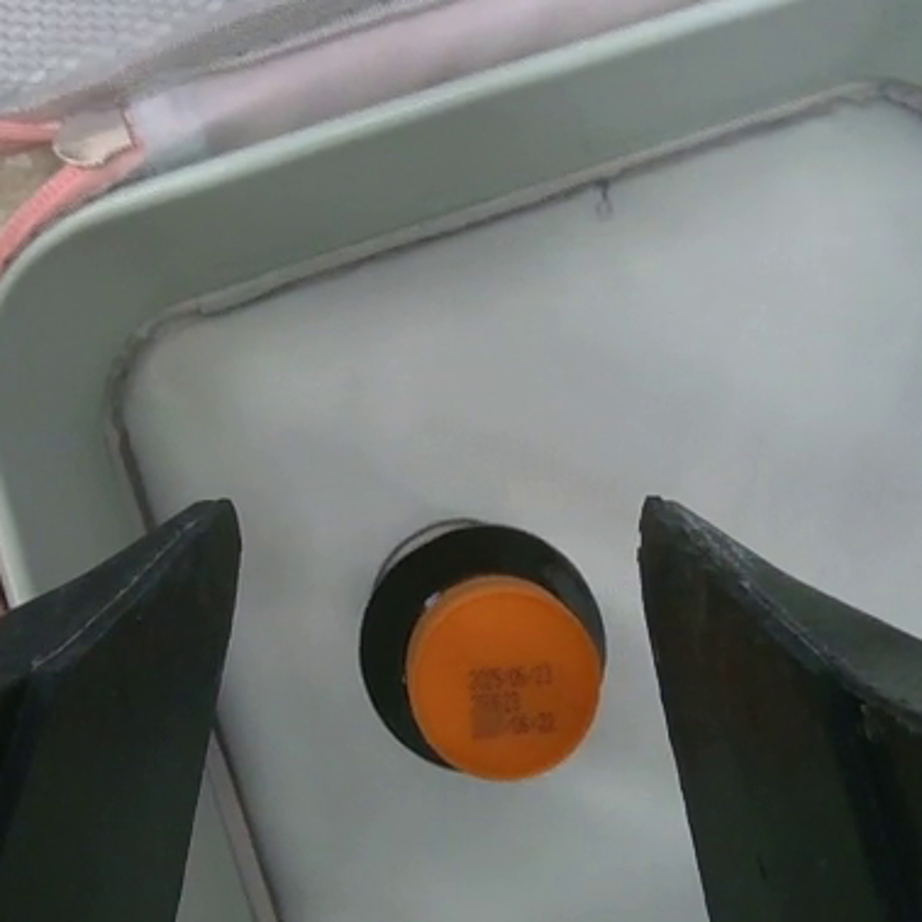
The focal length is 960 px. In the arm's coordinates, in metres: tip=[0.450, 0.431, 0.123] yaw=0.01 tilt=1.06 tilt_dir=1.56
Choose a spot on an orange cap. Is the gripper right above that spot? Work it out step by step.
Orange cap: pixel (501, 659)
Going straight down, the gripper lands at: (430, 544)
Gap right in the image ≈ 0.009 m
Gap up in the image ≈ -0.020 m
Image right, in the arm's axes = (cos(yaw), sin(yaw)) = (cos(0.01), sin(0.01)) = (1.000, 0.010)
Image up, in the arm's axes = (-sin(yaw), cos(yaw)) = (-0.010, 1.000)
Move = gap right * image right + gap up * image up = 0.009 * (1.000, 0.010) + (-0.020) * (-0.010, 1.000) = (0.009, -0.020) m
Goal = tip + move = (0.450, 0.431) + (0.009, -0.020) = (0.459, 0.411) m
Distance to move = sqrt(0.009^2 + (-0.020)^2) = 0.022 m
Lined up (within 0.02 m)? 0.022 >= 0.02, so no
